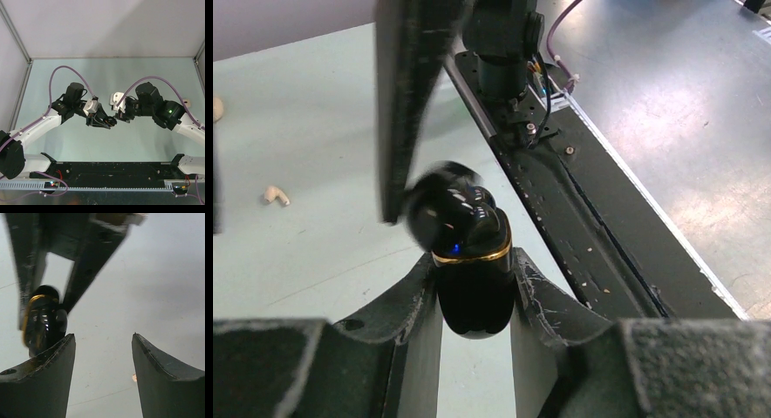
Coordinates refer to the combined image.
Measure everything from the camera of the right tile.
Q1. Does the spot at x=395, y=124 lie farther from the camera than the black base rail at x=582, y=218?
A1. No.

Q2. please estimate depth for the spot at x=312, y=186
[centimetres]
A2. The camera is 42.9 centimetres from the spot at x=312, y=186.

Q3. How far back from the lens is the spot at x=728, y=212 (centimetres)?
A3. I'd say 40.6 centimetres.

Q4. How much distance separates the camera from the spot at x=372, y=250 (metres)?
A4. 0.385 metres from the camera.

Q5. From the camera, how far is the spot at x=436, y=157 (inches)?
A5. Depth: 17.8 inches.

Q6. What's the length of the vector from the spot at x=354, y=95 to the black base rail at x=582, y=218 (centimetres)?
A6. Somewhere around 35.0 centimetres.

